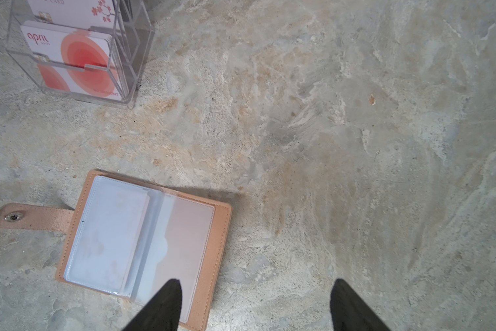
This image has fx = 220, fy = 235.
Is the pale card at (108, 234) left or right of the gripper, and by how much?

Something like 14.6 centimeters left.

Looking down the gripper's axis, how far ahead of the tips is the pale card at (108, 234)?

10.4 centimeters or so.

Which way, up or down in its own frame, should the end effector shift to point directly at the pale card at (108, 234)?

You'd move down.

